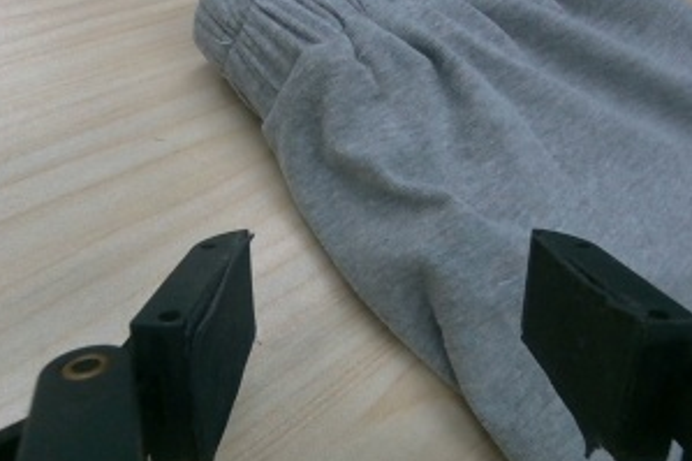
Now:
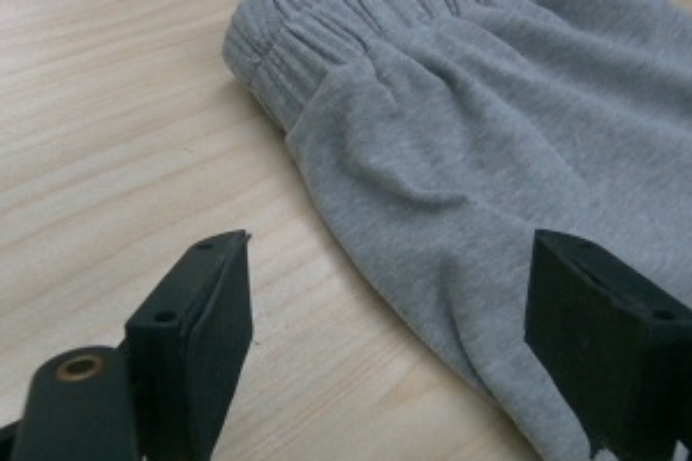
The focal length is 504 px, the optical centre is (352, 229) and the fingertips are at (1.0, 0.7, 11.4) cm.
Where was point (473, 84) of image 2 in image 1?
[461, 64]
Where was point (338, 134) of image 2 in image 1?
[315, 120]
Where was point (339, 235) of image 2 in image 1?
[317, 232]
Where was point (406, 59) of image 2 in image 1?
[388, 35]
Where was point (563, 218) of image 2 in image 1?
[550, 217]
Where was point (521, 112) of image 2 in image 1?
[509, 100]
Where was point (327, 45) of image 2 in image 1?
[301, 22]
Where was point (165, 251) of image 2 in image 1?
[133, 249]
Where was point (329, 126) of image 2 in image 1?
[305, 111]
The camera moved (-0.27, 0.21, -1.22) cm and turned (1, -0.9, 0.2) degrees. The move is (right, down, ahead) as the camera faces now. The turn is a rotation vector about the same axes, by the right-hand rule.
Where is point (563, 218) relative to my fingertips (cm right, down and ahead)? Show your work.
In image 1: (550, 217)
Lens distortion: small
Without the rotation = (550, 217) rotated by (-1, 0.9, -0.2) degrees = (559, 225)
Disparity in y = 225 - 218 = 7 px, too small to triangulate
Estimated depth: about 18.3 cm
Right of the camera = (x - centre x) * depth / focal length = (563 - 352) * 18.3 / 504 = 7.7 cm
Down from the camera = (y - centre y) * depth / focal length = (218 - 229) * 18.3 / 504 = -0.4 cm
From the fingertips = (right, down, depth) - fingertips = (7.7, -0.4, 18.3) - (1.0, 0.7, 11.4) = (6.7, -1.1, 6.9) cm
Would the fingertips close on that exact spot? no
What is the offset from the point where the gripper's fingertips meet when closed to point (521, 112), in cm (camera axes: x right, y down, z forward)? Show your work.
In image 1: (509, 100)
Lens distortion: small
Without the rotation = (509, 100) rotated by (-1, 0.9, -0.2) degrees = (517, 108)
Disparity in x = 517 - 521 = -4 px, too small to triangulate
Estimated depth: about 19.7 cm
Right of the camera = (x - centre x) * depth / focal length = (521 - 352) * 19.7 / 504 = 6.6 cm
Down from the camera = (y - centre y) * depth / focal length = (112 - 229) * 19.7 / 504 = -4.6 cm
From the fingertips = (right, down, depth) - fingertips = (6.6, -4.6, 19.7) - (1.0, 0.7, 11.4) = (5.6, -5.3, 8.3) cm
Would the fingertips close on that exact spot? no
